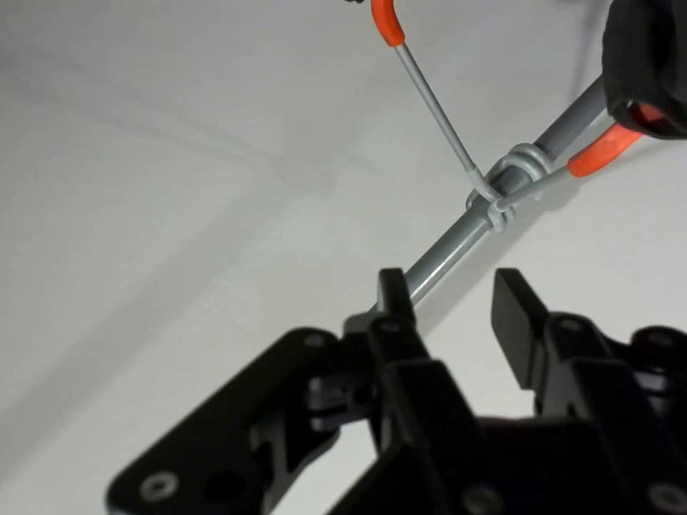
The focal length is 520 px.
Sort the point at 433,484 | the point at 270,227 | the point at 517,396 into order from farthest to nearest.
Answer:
1. the point at 270,227
2. the point at 517,396
3. the point at 433,484

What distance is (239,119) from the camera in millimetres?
807

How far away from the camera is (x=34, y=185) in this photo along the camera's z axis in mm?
825

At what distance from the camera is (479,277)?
63.5 cm

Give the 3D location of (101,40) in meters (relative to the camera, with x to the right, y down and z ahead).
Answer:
(-0.421, -0.379, 0.928)

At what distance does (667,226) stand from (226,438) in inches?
26.18

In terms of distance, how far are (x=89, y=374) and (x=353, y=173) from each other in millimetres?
445

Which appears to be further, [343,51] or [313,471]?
[343,51]

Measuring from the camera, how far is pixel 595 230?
0.628m

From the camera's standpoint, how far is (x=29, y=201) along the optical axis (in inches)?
32.06

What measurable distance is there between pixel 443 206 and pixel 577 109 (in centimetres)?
21.0

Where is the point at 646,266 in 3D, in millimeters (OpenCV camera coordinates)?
(354, 10, 604)

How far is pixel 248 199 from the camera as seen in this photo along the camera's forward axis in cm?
75.4

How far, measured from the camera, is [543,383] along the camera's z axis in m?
0.128

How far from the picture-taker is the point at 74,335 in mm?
725

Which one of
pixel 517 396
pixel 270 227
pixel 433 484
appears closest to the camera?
pixel 433 484

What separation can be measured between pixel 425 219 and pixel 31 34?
795mm

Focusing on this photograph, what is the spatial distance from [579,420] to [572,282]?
567mm

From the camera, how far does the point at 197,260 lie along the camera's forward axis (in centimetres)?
73.5

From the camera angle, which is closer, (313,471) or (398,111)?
(313,471)

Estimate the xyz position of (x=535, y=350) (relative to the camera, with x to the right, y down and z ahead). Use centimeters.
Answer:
(4.8, 2.4, 13.1)

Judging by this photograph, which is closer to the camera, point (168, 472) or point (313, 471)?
point (168, 472)

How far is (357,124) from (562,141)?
31.6 cm
